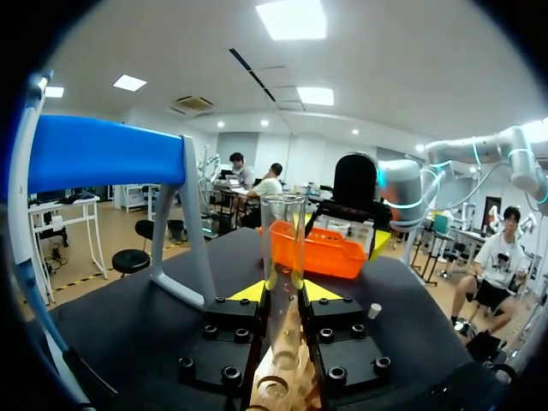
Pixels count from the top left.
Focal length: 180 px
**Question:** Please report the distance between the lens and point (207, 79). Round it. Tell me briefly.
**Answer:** Looks like 2.2 metres.

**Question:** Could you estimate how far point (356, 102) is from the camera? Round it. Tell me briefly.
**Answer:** 2.6 metres from the camera.

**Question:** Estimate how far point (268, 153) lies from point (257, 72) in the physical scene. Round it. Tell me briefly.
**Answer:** Best guess: 3.2 metres.

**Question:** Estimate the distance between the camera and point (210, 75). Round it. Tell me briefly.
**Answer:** Estimated at 2.1 metres.

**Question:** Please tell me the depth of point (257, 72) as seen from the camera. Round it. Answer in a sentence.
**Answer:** Its depth is about 2.1 metres.

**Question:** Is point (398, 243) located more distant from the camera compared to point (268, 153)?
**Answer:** no

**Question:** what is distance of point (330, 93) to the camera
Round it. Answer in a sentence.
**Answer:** I'd say 2.5 metres.

